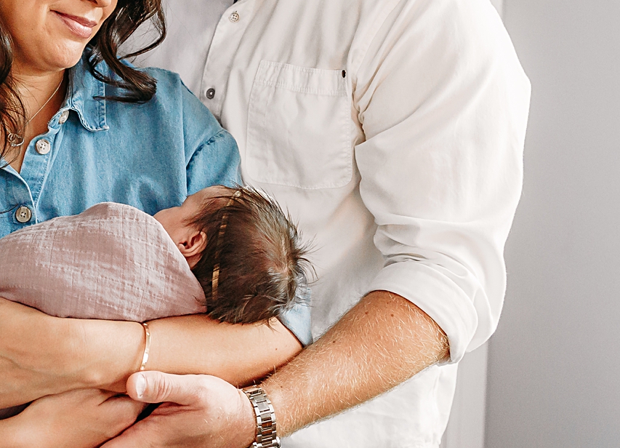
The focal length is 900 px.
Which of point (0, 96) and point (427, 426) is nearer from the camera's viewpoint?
point (0, 96)

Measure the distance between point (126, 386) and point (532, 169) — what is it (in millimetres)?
1570

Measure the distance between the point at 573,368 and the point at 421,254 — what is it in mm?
1133

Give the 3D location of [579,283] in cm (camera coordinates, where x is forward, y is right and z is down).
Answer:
(215, 60, 13)

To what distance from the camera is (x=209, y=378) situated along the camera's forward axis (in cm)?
98

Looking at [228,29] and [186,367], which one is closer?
[186,367]

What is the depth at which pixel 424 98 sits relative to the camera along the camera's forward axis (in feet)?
4.00

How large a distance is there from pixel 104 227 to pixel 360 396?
0.40 metres

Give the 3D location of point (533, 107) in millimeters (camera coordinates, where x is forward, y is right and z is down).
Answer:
(2258, 536, -289)

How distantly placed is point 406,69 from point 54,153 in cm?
49

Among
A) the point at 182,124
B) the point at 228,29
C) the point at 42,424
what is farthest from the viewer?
the point at 228,29

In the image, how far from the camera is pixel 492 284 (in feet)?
4.09

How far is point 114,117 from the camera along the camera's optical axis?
108 centimetres

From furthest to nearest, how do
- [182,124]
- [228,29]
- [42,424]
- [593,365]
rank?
1. [593,365]
2. [228,29]
3. [182,124]
4. [42,424]

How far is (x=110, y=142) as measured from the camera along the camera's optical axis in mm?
1075

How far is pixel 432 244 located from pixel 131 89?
0.44 metres

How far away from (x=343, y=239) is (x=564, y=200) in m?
1.00

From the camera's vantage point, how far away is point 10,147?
40.7 inches

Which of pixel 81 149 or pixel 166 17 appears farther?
pixel 166 17

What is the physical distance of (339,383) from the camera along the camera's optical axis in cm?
111

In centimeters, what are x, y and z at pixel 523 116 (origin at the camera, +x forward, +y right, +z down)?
(130, 30, -15)

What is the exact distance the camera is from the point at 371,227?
136 cm

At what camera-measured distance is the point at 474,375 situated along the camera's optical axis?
8.62 feet
